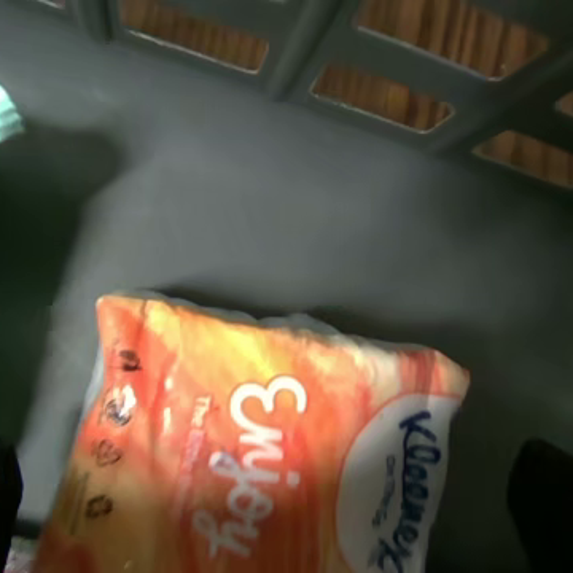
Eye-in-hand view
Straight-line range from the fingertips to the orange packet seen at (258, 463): 0.8 centimetres.
